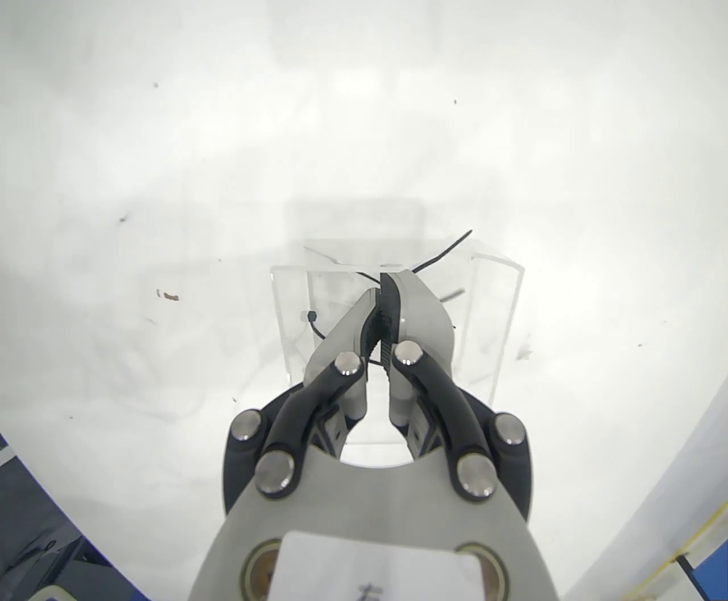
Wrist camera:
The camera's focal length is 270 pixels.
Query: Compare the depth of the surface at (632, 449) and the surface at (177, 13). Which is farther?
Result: the surface at (632, 449)
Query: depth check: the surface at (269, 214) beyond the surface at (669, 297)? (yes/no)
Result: no
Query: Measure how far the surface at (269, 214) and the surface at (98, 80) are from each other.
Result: 8.9 centimetres
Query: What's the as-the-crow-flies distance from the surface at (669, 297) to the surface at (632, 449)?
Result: 13.6 centimetres
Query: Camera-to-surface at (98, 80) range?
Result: 9.8 centimetres
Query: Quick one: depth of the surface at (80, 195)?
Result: 11.7 centimetres
